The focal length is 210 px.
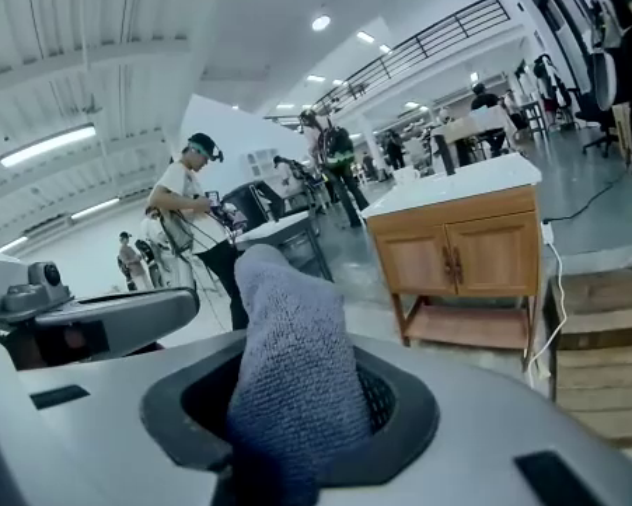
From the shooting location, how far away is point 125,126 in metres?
1.958

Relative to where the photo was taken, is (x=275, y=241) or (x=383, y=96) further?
(x=383, y=96)

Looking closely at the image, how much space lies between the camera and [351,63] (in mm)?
4935

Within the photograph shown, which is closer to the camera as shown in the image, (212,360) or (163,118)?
(212,360)

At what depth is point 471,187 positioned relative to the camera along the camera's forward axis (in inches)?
22.13

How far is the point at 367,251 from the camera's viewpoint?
1.805 metres

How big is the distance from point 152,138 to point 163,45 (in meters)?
1.905

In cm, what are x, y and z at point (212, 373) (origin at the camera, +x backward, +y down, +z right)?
(-6.3, 4.2, -3.4)

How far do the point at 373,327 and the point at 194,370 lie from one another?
1468 mm

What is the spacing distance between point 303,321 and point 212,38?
2.494 meters

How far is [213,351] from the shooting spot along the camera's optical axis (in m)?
0.078

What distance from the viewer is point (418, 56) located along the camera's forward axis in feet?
13.033

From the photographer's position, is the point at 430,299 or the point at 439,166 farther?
the point at 439,166

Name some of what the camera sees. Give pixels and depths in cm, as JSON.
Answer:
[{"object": "cloth", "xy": [293, 374], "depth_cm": 6.2}, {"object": "cabinet", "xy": [464, 250], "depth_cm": 63.8}]

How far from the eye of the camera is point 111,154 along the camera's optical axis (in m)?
2.084

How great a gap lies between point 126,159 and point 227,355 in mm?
4717

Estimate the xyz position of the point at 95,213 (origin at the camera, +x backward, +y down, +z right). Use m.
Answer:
(-3.186, -0.730, -4.833)

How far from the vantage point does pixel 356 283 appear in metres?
1.632
